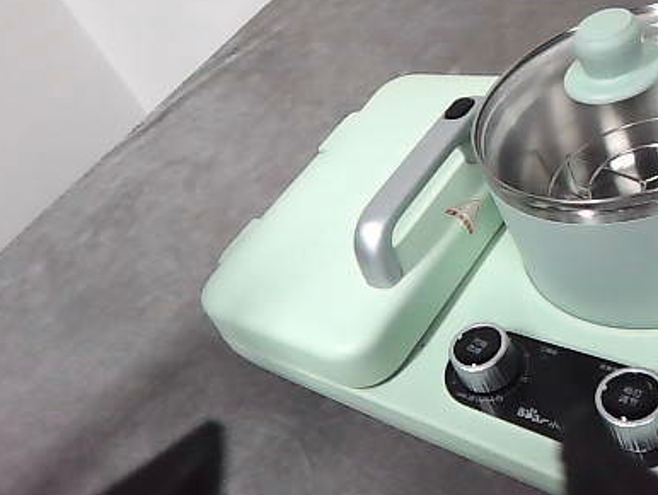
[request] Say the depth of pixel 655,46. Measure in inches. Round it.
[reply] 14 inches
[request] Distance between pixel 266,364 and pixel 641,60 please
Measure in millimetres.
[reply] 297 millimetres
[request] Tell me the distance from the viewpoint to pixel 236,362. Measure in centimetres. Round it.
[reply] 59 centimetres
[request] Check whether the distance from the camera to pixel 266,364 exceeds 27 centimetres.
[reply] Yes
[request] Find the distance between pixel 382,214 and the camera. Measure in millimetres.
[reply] 433 millimetres
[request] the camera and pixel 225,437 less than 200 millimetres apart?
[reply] No
